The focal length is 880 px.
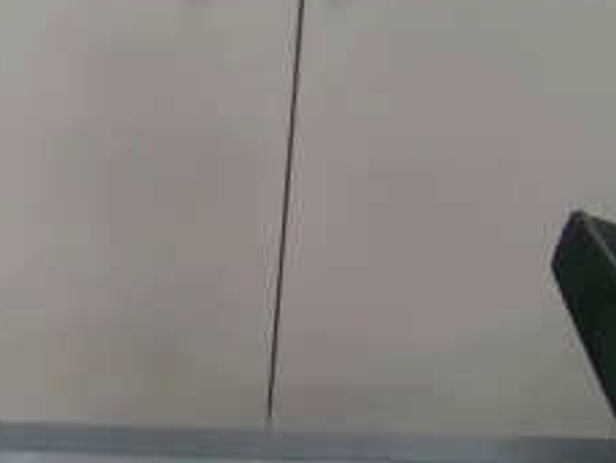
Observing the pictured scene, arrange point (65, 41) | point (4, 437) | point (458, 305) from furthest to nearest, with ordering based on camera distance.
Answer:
point (4, 437)
point (458, 305)
point (65, 41)

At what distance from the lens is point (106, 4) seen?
1.736 feet

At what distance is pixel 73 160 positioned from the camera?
0.60 m

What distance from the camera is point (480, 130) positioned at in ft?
1.99

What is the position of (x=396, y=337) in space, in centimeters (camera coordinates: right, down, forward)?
(7.0, 8.8, 73.8)

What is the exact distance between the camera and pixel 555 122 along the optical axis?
60.8cm

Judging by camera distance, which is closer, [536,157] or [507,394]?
[536,157]

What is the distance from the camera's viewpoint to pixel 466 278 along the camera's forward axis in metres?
0.70

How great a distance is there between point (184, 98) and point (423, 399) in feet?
1.21

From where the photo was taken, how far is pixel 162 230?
2.126 feet

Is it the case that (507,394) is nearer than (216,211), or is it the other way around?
(216,211)

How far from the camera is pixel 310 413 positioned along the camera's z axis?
802 millimetres

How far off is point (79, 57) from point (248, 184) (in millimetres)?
149

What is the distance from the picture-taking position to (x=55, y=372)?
0.75m

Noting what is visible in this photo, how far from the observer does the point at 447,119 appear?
0.60 metres

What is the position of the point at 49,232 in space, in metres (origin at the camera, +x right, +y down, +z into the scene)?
(-0.196, 0.000, 0.643)

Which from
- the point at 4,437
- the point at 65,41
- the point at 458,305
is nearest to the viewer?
the point at 65,41

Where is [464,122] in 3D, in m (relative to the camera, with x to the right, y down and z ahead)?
(0.099, -0.071, 0.604)

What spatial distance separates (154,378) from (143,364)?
0.02 meters

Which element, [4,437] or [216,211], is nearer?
[216,211]

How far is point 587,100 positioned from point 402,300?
0.670ft

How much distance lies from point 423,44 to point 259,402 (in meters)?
0.37

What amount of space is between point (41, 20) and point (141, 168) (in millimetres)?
126
